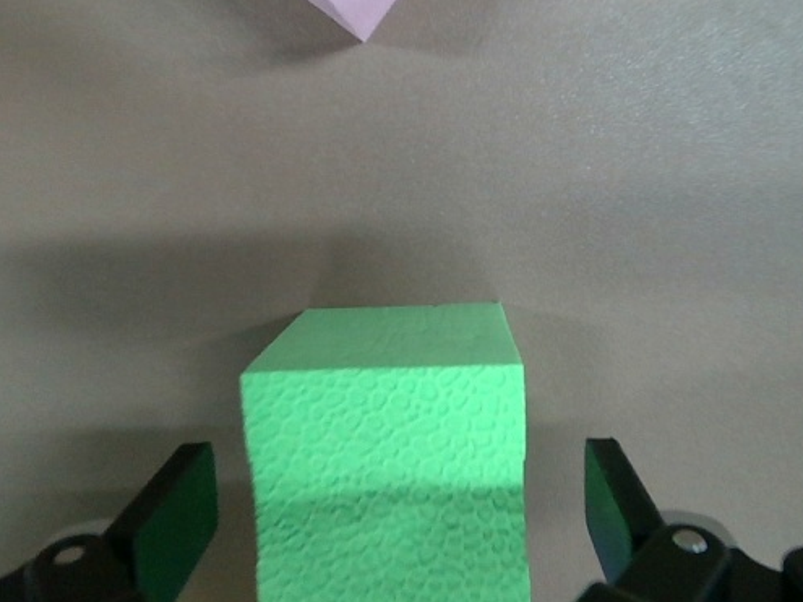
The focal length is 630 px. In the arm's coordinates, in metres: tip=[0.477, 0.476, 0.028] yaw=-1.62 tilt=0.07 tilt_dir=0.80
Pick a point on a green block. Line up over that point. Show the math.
Green block: pixel (386, 456)
Spot straight below the gripper: (400, 451)
Gap right in the picture ≈ 0.001 m
Gap up in the picture ≈ 0.012 m
Picture right, in the arm's axes = (cos(yaw), sin(yaw)) = (cos(-1.62), sin(-1.62)) = (-0.049, -0.999)
Picture up, in the arm's axes = (-sin(yaw), cos(yaw)) = (0.999, -0.049)
Move = gap right × picture right + gap up × picture up = 0.001 × (-0.049, -0.999) + 0.012 × (0.999, -0.049) = (0.012, -0.002) m
Goal = tip + move = (0.477, 0.476) + (0.012, -0.002) = (0.489, 0.474) m
Distance to move = √(0.012² + (-0.002)²) = 0.012 m
Lined up before moving (within 0.02 m)? 0.012 < 0.02, so yes
